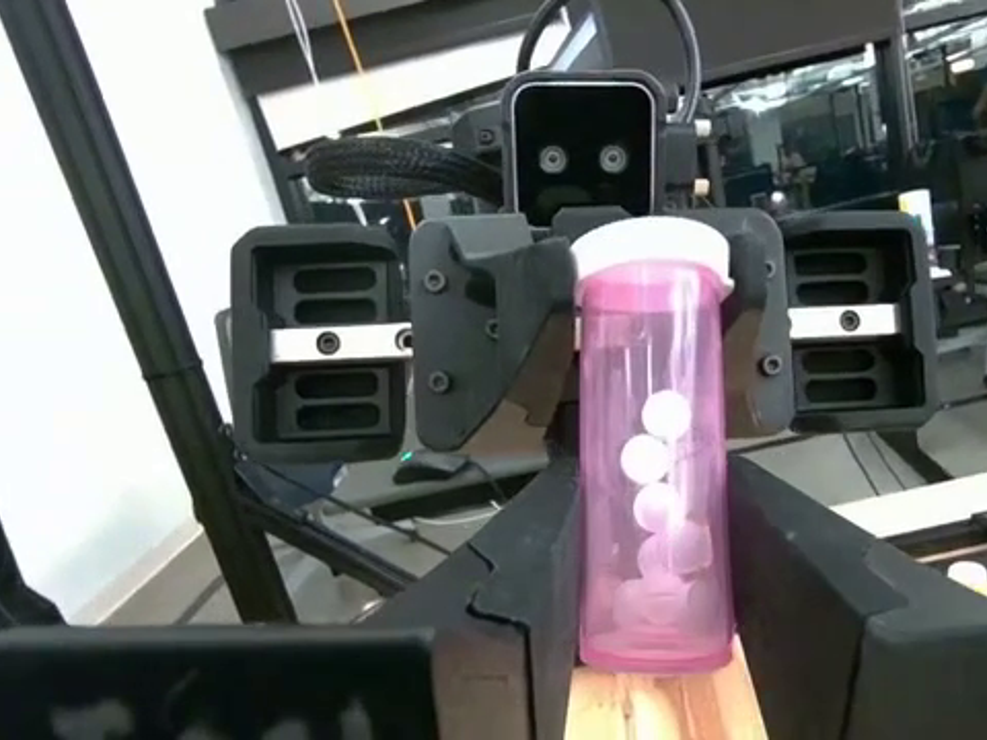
gripper aperture needed for the pink medicine bottle at (650, 260)? (Unit: centimetres) Digits only. -> 2.1
What's the span of the pink medicine bottle at (650, 260) along its longest direction? (Unit: centimetres) Digits only. -> 6.5
